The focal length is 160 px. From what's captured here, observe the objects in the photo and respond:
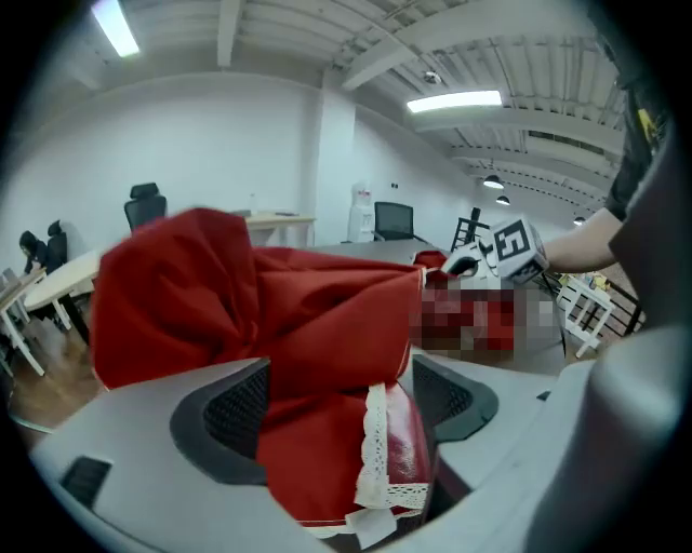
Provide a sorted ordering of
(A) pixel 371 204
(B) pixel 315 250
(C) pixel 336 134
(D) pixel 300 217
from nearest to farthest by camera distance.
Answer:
(B) pixel 315 250, (D) pixel 300 217, (C) pixel 336 134, (A) pixel 371 204

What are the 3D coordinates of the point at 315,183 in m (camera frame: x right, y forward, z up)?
(-0.415, 2.048, 1.284)

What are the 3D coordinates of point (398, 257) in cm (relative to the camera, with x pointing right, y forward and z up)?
(21.1, 63.0, 7.4)

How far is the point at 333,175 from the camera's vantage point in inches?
83.36

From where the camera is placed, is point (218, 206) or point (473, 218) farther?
point (473, 218)

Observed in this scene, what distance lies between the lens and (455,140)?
9.583 ft

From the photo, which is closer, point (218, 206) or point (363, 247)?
point (363, 247)

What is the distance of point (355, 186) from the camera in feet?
8.430

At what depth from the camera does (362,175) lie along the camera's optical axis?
258.8 centimetres

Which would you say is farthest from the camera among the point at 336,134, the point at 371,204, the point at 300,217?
the point at 371,204

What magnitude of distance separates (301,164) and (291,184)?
0.311 meters

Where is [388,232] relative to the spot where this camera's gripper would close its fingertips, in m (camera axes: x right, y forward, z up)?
(0.464, 1.608, 0.530)

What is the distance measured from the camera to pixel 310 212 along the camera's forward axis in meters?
2.282

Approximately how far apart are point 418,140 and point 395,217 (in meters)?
2.782

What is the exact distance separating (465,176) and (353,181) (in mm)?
4658

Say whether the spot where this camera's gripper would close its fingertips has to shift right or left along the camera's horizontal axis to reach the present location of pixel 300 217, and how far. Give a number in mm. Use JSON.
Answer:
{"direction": "left", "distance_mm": 438}

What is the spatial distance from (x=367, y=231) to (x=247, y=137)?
225.8 cm

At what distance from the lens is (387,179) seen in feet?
9.498

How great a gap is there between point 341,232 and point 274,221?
1.576 metres

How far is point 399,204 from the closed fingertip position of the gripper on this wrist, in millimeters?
1923

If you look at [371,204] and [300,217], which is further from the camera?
[371,204]

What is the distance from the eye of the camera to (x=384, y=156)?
8.556ft

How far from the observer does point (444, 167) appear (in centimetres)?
359.0

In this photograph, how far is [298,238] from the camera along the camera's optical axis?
2.463 metres

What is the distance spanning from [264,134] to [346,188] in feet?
4.564

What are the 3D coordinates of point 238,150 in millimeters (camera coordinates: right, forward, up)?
(-1298, 1478, 1531)
